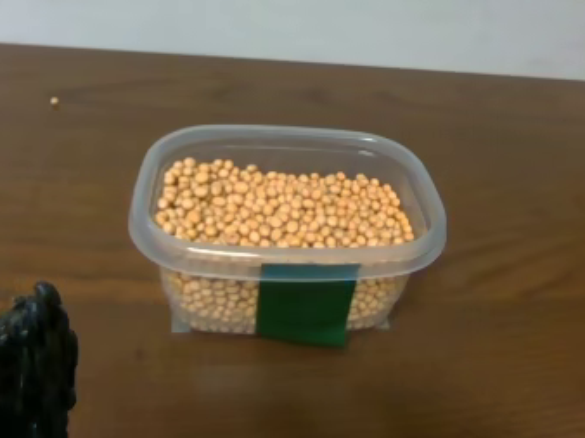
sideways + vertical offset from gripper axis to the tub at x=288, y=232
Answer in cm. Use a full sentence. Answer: To line the gripper up with the tub at x=288, y=232 in its own frame, it should move 2.8 cm left and 9.3 cm down.
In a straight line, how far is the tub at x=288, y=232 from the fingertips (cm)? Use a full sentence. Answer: Measured from the fingertips, the tub at x=288, y=232 is 20.0 cm away.
